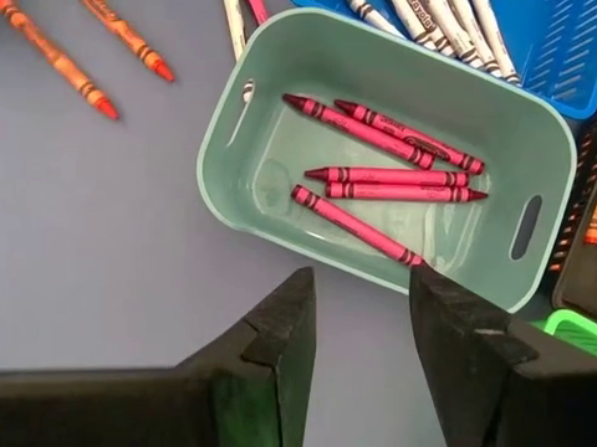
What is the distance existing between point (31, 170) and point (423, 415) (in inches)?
10.08

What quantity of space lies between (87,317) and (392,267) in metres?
0.167

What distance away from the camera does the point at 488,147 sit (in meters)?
0.218

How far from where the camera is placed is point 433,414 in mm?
220

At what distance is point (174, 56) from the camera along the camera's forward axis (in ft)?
0.779

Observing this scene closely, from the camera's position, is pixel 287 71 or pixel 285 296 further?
pixel 287 71

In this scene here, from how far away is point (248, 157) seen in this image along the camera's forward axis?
0.222 meters

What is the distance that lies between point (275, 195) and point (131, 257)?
0.283 feet

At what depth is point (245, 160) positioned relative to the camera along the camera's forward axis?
0.222 meters

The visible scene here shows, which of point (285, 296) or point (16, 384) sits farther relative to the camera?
point (285, 296)

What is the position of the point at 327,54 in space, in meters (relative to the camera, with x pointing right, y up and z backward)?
(0.015, 0.084, -0.199)

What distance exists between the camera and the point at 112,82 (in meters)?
0.237

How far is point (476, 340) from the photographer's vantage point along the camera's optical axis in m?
0.067

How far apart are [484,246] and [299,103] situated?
12.7 cm

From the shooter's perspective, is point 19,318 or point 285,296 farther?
point 19,318

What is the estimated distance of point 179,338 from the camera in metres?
0.225

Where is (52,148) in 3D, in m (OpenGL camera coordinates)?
(-0.136, 0.042, -0.235)

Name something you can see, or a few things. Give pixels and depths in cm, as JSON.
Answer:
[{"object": "teal tray", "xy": [387, 186], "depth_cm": 22.1}]
